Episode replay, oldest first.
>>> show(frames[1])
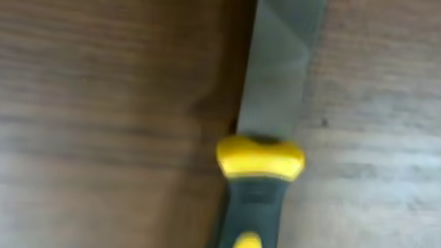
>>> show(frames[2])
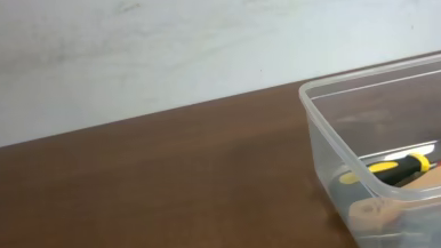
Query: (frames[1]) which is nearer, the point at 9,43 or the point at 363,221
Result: The point at 9,43
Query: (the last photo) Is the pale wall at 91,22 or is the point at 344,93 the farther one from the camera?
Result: The pale wall at 91,22
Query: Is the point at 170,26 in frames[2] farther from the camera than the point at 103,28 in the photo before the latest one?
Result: Yes
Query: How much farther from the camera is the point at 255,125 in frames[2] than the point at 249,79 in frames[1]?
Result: 42 centimetres
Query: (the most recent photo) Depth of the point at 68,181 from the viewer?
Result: 49 centimetres
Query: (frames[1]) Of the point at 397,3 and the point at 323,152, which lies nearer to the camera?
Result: The point at 397,3
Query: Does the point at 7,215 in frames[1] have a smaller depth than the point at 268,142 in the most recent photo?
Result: Yes
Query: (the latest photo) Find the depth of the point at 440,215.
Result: 22 centimetres
